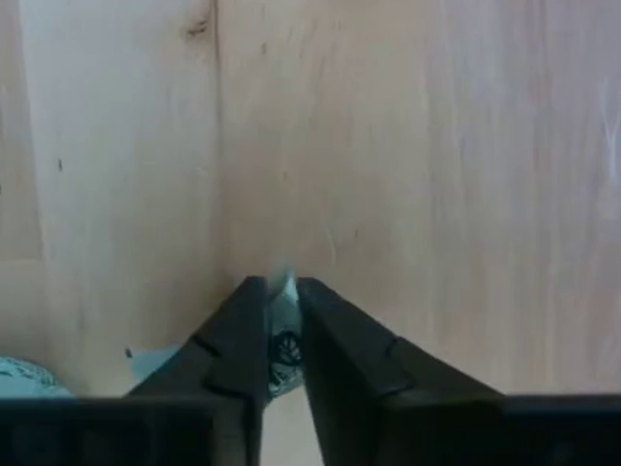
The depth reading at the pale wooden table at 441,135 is 4.3 inches.
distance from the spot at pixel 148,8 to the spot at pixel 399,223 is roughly 2.9 inches
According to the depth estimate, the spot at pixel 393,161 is 4.3 inches from the camera.
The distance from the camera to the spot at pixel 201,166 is 4.1 inches.
